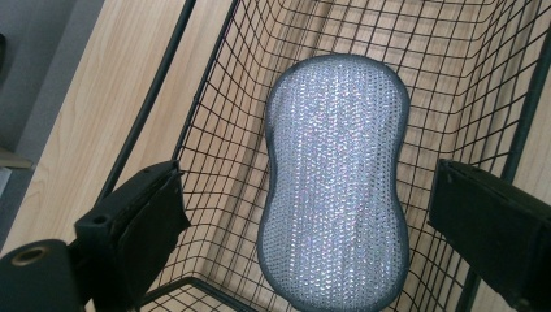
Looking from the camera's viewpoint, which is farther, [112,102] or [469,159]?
[112,102]

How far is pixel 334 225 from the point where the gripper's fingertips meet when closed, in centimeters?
7.9

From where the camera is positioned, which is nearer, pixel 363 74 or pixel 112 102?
pixel 363 74

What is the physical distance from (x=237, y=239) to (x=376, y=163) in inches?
4.71

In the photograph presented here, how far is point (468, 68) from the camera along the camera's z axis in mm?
188

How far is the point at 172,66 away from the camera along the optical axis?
10.31 inches

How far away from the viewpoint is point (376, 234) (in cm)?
17.1

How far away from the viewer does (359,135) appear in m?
0.183

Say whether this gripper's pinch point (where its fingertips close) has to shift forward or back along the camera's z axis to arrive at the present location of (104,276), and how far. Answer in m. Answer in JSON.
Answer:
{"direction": "back", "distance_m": 0.055}

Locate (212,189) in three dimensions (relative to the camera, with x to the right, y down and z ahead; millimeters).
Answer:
(-52, 27, 232)

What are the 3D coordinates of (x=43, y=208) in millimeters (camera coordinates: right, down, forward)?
(-239, 54, 288)

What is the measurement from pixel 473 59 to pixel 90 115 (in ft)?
1.110

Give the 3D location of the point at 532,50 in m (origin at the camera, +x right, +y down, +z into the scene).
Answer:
(0.164, -0.068, 0.179)

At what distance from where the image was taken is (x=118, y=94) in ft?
0.917

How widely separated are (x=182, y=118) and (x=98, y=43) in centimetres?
14.4

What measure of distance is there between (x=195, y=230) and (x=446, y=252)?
0.182 m

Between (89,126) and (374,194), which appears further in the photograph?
(89,126)

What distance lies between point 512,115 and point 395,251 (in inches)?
4.49

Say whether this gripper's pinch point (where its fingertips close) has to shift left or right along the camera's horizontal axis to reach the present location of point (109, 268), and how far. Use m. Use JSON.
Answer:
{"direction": "left", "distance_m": 0.044}

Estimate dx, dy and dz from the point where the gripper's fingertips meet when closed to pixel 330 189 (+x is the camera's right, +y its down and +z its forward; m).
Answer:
(0.026, 0.014, 0.069)

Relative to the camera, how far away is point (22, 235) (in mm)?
291

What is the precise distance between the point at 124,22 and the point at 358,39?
23.8 cm

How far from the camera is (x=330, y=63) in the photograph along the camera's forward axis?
194 mm

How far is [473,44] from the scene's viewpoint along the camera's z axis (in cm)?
18.9

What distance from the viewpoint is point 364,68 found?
0.617ft
